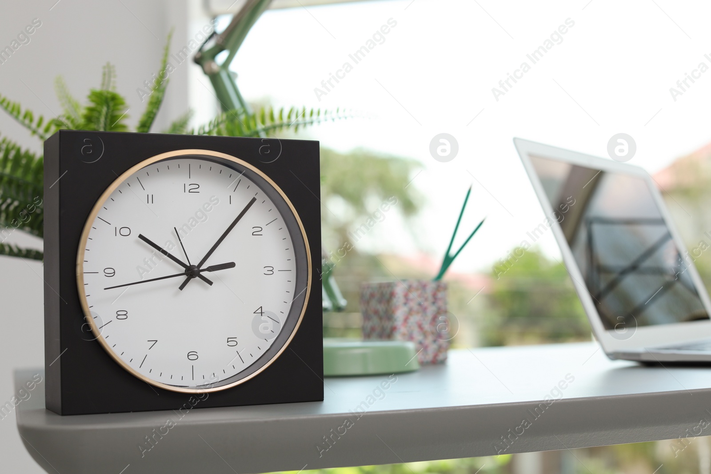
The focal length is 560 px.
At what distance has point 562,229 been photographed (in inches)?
35.9

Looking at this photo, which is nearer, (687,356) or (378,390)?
(378,390)

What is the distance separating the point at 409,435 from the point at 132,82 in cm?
169

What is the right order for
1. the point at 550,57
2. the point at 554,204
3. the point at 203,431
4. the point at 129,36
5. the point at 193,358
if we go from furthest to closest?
the point at 550,57, the point at 129,36, the point at 554,204, the point at 193,358, the point at 203,431

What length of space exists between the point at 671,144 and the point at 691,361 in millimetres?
2610

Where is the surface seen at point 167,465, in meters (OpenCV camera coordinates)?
(-0.15, 0.18, 0.44)

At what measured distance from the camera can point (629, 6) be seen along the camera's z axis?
8.59ft

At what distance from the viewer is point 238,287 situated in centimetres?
57

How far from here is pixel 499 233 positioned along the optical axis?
3.84m

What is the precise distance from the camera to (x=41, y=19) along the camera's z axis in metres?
1.56

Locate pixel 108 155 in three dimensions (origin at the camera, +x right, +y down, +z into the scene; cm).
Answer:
(-23, -8, 52)

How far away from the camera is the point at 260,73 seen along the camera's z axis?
302 centimetres

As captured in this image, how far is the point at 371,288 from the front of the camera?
1073 millimetres

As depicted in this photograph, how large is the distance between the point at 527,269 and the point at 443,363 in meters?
4.27

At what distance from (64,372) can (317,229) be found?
266 mm

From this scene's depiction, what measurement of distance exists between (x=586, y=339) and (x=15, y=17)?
459cm

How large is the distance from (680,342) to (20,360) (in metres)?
1.54

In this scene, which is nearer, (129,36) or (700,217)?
(129,36)

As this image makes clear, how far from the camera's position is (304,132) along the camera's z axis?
427cm

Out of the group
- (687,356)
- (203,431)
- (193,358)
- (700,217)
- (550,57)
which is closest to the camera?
(203,431)

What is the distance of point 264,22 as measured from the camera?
2.68 m

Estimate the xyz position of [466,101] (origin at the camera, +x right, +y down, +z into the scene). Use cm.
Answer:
(64, -78, 321)

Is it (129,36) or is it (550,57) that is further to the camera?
(550,57)
